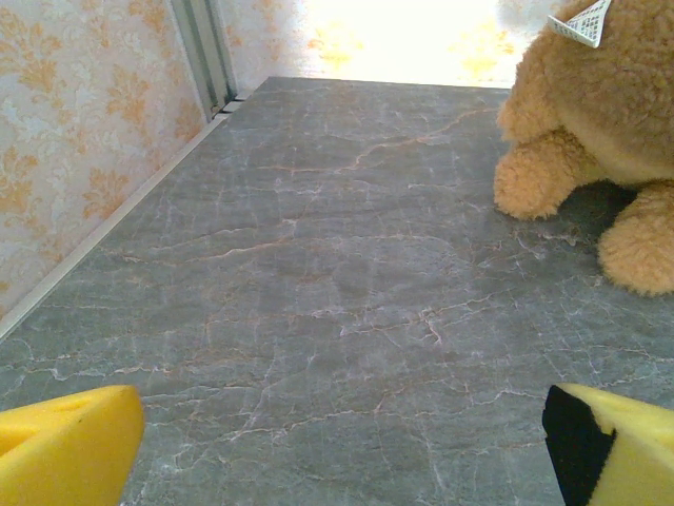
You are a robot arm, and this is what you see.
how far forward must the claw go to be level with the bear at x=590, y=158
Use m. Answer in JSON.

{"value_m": 0.163}

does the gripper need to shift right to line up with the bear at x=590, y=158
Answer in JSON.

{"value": true}

